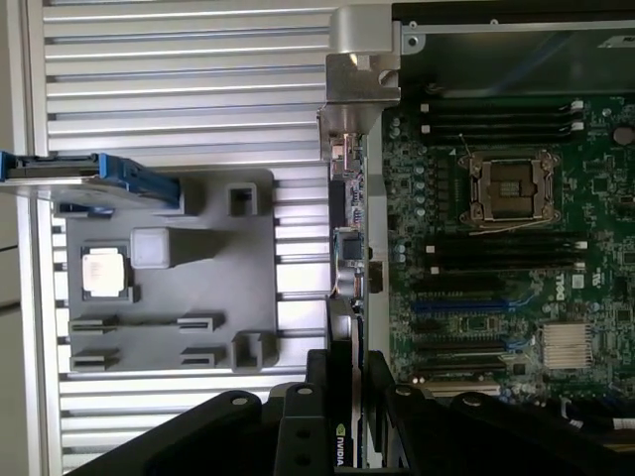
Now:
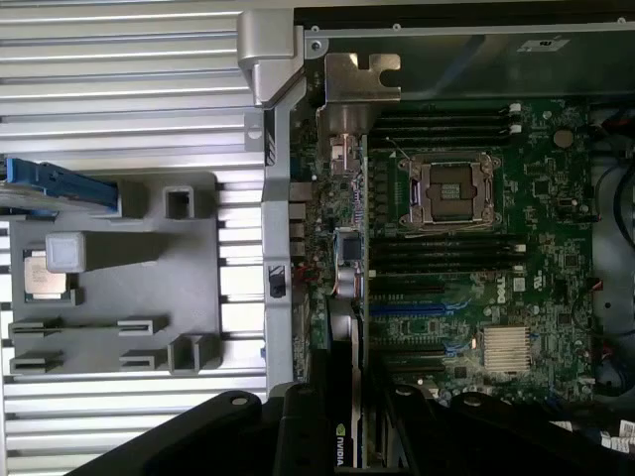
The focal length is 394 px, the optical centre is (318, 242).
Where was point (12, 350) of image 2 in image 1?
[68, 348]
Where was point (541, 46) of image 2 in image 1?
[623, 41]
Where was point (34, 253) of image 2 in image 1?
[92, 250]
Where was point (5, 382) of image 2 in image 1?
[60, 379]
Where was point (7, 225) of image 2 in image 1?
[62, 222]
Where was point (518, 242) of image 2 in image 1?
[579, 239]
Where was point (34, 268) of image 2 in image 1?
[93, 265]
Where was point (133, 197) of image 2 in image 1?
[192, 194]
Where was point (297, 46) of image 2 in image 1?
[394, 41]
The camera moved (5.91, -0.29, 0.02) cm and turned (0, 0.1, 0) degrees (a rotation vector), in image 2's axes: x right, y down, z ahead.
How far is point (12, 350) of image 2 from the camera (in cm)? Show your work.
In image 1: (68, 348)
Lens distortion: small
Corrected for the turn = (68, 348) rotated by (0, -0.1, 0) degrees = (67, 348)
Disparity in x = 67 − 12 = 55 px
Pixels from centre = 67 − 318 = -251 px
Depth = (focal length × move right − pixels from centre × move ahead) ÷ disparity = (394 × 5.91 − (-251) × 0.02) ÷ 55 = (2328.54 − (-5.02)) ÷ 55 = 2333.56 ÷ 55 = 42.4 cm
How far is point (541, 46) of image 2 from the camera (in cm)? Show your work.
In image 1: (623, 41)
Lens distortion: small
Corrected for the turn = (623, 41) rotated by (0, -0.1, 0) degrees = (622, 41)
Disparity in x = 622 − 541 = 81 px
Pixels from centre = 622 − 318 = 304 px
Depth = (focal length × move right − pixels from centre × move ahead) ÷ disparity = (394 × 5.91 − 304 × 0.02) ÷ 81 = (2328.54 − 6.08) ÷ 81 = 2322.46 ÷ 81 = 28.7 cm
